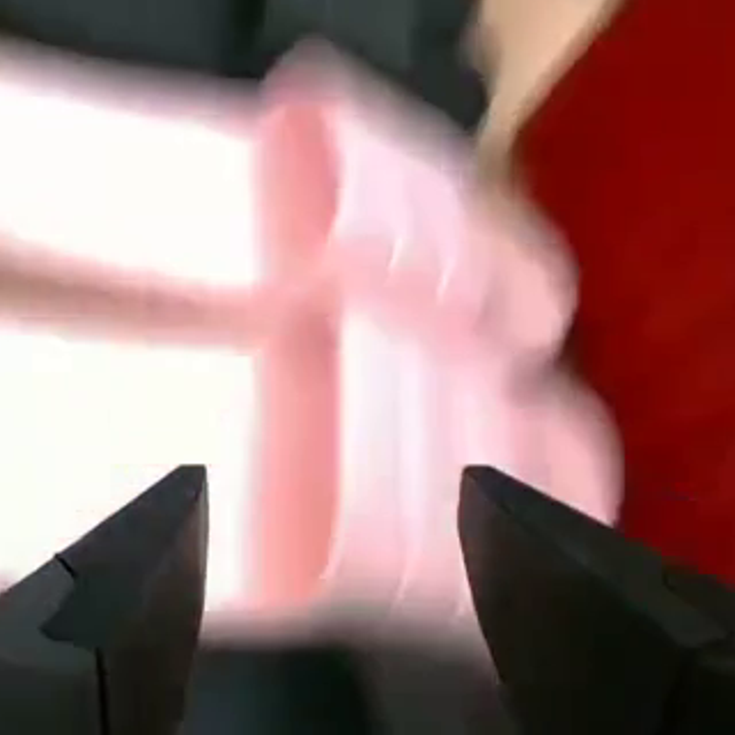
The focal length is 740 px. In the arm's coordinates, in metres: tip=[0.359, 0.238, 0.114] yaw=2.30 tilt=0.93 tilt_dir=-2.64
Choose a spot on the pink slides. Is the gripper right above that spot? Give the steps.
Pink slides: at (210, 343)
Where the gripper would land: (173, 639)
Gap right in the picture ≈ 0.006 m
Gap up in the picture ≈ 0.099 m
Picture right, in the arm's axes = (cos(yaw), sin(yaw)) = (cos(2.30), sin(2.30)) = (-0.666, 0.746)
Picture up, in the arm's axes = (-sin(yaw), cos(yaw)) = (-0.746, -0.666)
Move = gap right × picture right + gap up × picture up = 0.006 × (-0.666, 0.746) + 0.099 × (-0.746, -0.666) = (-0.078, -0.061) m
Target = tip + move = (0.359, 0.238) + (-0.078, -0.061) = (0.281, 0.177) m
Distance to move = √((-0.078)² + (-0.061)²) = 0.099 m
Lined up (within 0.02 m)? 0.099 ≥ 0.02, so no
